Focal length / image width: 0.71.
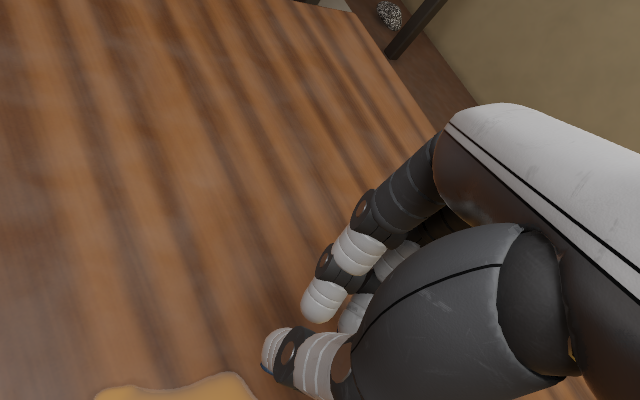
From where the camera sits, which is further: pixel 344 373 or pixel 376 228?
pixel 376 228

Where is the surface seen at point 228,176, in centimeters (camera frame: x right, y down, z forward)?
(-7.6, -2.0, 38.2)

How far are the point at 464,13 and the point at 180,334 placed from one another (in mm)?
2452

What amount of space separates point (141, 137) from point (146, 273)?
115 mm

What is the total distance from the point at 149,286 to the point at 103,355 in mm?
50

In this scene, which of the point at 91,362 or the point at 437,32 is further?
the point at 437,32

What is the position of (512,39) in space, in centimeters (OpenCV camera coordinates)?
(92.0, -76.7, 219.9)

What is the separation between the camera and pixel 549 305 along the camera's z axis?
0.090 m

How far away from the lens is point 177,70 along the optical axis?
1.376 feet

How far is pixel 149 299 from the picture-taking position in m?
0.291

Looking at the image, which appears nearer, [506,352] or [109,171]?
[506,352]

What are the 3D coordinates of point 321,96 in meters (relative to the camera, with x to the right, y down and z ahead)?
(0.002, -0.118, 0.523)

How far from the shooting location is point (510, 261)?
10.0 cm

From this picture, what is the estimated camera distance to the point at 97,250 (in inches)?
11.42

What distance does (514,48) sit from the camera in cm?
219.9

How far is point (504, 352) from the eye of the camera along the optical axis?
9.7 centimetres

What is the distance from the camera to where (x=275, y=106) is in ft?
1.534

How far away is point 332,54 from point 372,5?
1944 mm

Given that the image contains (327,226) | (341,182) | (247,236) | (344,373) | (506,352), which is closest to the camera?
(506,352)

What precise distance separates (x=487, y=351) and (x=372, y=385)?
4.0 cm

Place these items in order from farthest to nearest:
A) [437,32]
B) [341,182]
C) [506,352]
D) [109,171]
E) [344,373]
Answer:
[437,32], [341,182], [109,171], [344,373], [506,352]

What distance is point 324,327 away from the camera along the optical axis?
35.0cm

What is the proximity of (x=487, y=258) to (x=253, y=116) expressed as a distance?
14.44 inches
